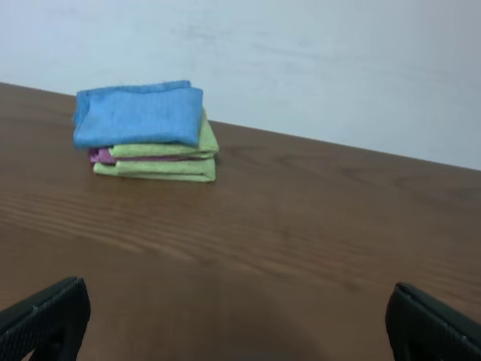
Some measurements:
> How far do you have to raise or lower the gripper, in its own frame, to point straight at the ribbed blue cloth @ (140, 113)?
Down by 1.6 inches.
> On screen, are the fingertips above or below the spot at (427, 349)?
Above.
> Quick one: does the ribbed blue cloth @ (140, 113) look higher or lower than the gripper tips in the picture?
Higher.
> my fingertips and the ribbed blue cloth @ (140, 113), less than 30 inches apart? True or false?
True.
